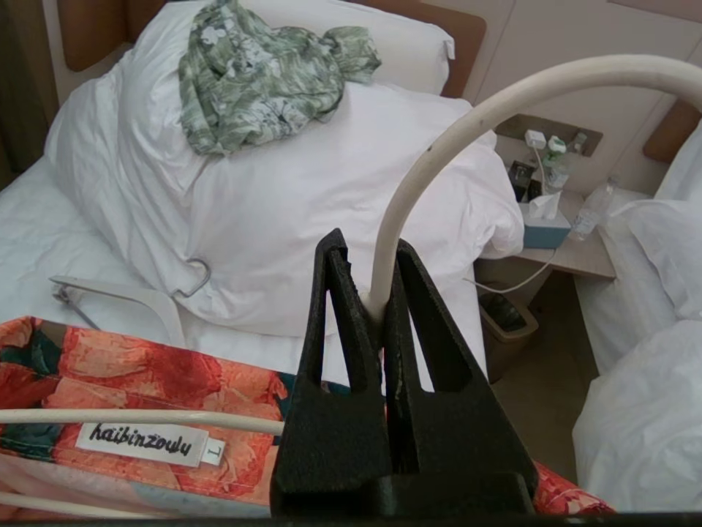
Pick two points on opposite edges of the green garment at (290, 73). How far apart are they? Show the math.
Actual size ≈ 39.1 cm
Opposite edges: (179, 78), (373, 71)
Size in pixels = √((373 - 179)² + (78 - 71)²) = 194 px
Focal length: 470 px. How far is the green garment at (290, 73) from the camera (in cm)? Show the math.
Distance = focal length · actual size / size in pixels = 470 · 39.1 / 194 = 94.7 cm
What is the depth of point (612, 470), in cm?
105.4
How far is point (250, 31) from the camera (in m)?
0.926
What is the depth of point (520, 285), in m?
1.464
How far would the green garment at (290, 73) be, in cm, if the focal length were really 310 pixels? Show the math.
Distance = focal length · actual size / size in pixels = 310 · 39.1 / 194 = 62.5 cm
